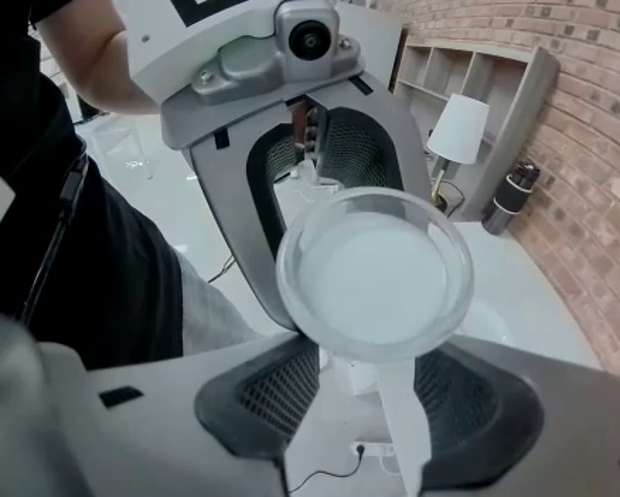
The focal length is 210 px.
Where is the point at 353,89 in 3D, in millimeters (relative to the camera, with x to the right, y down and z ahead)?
(18, -80, 90)

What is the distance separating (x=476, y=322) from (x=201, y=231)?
1.897 meters

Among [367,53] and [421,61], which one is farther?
[367,53]

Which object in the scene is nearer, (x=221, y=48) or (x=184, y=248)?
(x=221, y=48)

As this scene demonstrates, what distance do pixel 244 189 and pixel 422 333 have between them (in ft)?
0.289

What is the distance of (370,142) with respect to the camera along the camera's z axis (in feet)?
0.333

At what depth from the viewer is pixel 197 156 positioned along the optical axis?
0.293ft

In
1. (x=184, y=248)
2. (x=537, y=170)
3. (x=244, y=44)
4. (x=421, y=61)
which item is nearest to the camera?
(x=244, y=44)

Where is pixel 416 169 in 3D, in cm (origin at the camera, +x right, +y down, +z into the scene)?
(5.2, -4.0, 9.3)

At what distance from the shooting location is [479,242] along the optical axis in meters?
0.521

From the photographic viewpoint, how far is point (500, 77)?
426 millimetres

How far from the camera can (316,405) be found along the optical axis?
0.912 metres

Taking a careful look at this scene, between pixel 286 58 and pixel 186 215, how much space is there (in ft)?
6.959

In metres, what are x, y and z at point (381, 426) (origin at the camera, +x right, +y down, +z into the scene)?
(0.279, 0.839, 0.811)

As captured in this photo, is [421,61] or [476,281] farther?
[421,61]

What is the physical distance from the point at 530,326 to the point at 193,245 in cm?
197.9

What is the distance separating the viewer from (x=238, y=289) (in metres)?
1.430

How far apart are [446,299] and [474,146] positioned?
2.119 feet

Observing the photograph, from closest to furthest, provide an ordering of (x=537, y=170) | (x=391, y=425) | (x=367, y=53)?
1. (x=391, y=425)
2. (x=537, y=170)
3. (x=367, y=53)

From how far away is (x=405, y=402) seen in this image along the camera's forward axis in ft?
0.954

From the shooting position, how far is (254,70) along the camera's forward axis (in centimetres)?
7.4

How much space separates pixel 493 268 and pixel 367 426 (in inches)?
35.15

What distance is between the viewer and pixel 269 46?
7.2 centimetres
